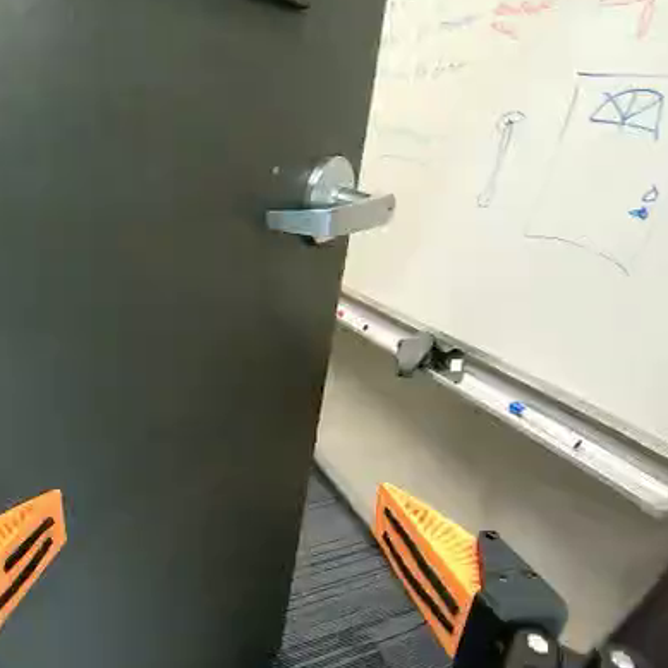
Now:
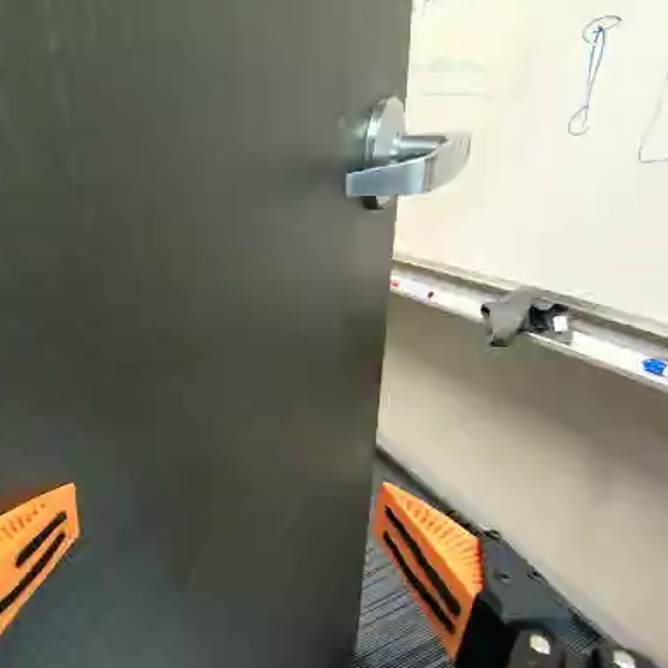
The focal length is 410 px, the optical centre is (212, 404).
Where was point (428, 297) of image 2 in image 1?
[363, 329]
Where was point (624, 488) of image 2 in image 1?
[502, 520]
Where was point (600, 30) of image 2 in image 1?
[509, 122]
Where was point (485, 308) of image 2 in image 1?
[400, 343]
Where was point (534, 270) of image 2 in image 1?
[447, 316]
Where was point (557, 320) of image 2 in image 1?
[454, 362]
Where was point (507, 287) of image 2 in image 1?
[422, 328]
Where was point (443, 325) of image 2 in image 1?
[382, 358]
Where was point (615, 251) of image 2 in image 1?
[500, 309]
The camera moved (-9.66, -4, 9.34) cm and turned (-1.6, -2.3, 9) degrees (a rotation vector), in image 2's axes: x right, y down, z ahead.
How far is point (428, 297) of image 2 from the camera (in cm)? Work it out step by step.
Match in image 1: (363, 329)
Lens distortion: small
Without the rotation = (363, 329) rotated by (1.6, 2.3, -9) degrees = (368, 291)
Disparity in x = 368 - 428 = -60 px
Pixels from centre = 368 - 212 = 156 px
Depth = (focal length × move right - pixels from centre × move ahead) / disparity = (410 × (-9.66) - 156 × 9.34) / (-60) = (-3960.6 - 1457.04) / (-60) = -5417.64 / (-60) = 90.3 cm
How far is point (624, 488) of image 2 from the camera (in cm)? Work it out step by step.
Match in image 1: (502, 520)
Lens distortion: too large to triangulate
Depth ≈ 77.7 cm
